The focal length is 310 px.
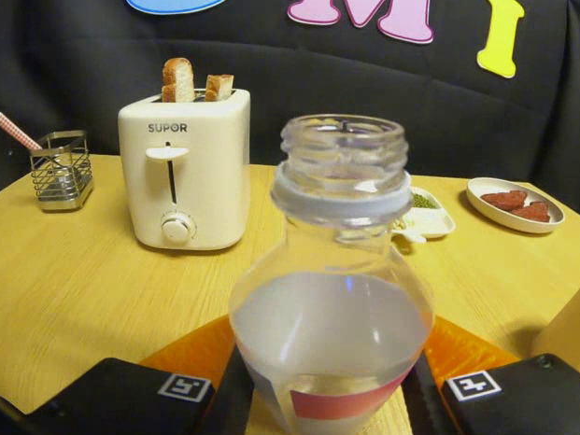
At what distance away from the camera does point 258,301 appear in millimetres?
89

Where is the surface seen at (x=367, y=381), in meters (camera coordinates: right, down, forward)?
(0.021, 0.058, 0.078)

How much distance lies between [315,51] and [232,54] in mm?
169

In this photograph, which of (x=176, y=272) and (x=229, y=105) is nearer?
(x=229, y=105)

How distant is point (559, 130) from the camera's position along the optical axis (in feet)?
2.292

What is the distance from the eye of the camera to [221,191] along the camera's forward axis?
0.264 meters

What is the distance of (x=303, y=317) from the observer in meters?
0.081

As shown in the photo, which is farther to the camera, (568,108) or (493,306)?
(568,108)

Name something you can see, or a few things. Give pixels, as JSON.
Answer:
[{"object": "clear bottle", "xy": [332, 282]}]

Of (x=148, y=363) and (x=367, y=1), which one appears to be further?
(x=367, y=1)

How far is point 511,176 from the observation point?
31.40 inches

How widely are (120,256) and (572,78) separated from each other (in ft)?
4.236

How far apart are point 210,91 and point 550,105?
1.064 metres

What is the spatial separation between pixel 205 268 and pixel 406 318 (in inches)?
9.00

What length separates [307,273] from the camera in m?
0.084

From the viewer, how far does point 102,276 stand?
242 mm

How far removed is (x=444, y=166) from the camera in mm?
727

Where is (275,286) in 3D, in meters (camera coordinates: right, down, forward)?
(-0.004, 0.023, 0.088)
